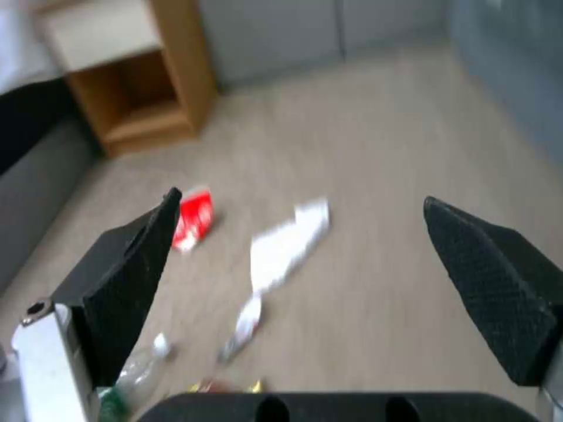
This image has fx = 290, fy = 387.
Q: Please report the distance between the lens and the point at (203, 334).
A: approx. 0.502 m
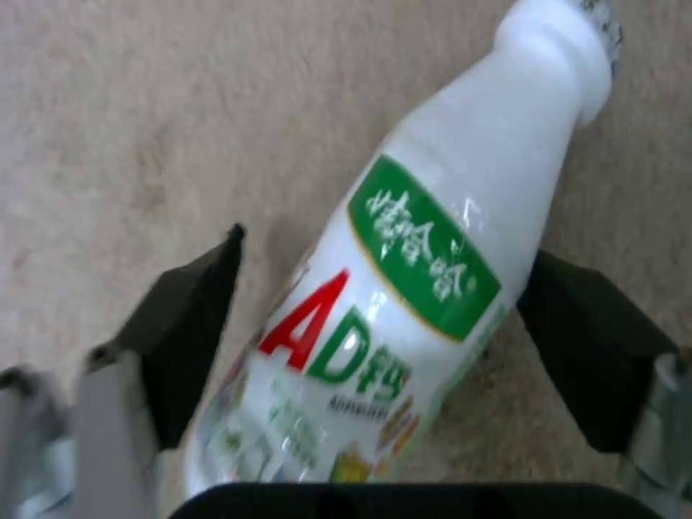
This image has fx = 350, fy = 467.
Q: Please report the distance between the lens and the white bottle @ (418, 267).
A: approx. 0.090 m
